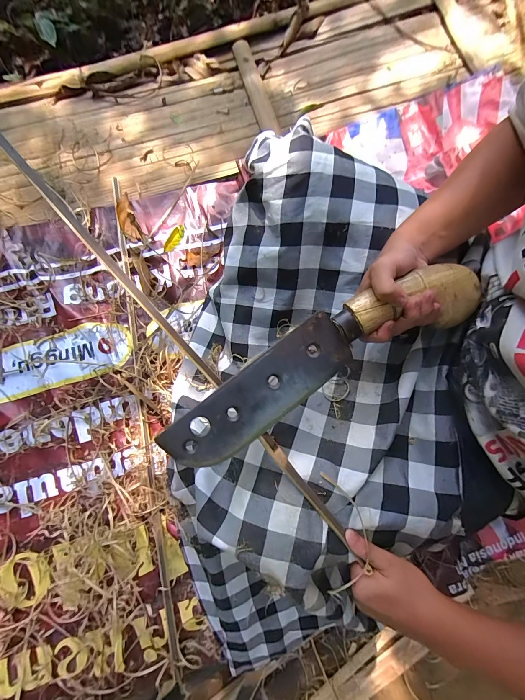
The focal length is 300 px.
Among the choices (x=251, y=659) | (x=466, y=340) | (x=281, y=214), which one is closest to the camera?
(x=466, y=340)

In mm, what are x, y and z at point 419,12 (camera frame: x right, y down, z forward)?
(354, -762, 678)

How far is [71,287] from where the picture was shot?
584mm

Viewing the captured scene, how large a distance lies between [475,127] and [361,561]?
826 mm

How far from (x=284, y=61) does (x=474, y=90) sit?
1.343 ft

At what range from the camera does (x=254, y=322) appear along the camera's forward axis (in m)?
0.449

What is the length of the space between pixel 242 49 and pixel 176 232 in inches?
18.67

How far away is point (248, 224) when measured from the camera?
0.425 meters

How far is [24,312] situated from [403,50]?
0.973 meters

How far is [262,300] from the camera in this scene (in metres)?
0.438

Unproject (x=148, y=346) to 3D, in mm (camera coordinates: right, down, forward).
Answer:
(-204, -6, 539)

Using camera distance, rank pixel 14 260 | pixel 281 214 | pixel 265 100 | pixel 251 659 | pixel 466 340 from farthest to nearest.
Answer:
1. pixel 265 100
2. pixel 14 260
3. pixel 251 659
4. pixel 281 214
5. pixel 466 340

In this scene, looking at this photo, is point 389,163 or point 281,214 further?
point 389,163

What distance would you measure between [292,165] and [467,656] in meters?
0.550

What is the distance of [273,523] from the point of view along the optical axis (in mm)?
323

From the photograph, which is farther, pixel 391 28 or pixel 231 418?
pixel 391 28

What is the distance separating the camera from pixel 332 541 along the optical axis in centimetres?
33.6

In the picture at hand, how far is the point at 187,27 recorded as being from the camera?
1281 millimetres

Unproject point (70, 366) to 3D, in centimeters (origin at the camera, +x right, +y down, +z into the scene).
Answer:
(-35.2, 3.1, 55.1)

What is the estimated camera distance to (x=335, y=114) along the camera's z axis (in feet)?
2.113

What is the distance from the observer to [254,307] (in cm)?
44.2

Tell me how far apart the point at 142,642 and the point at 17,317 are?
60.2 cm
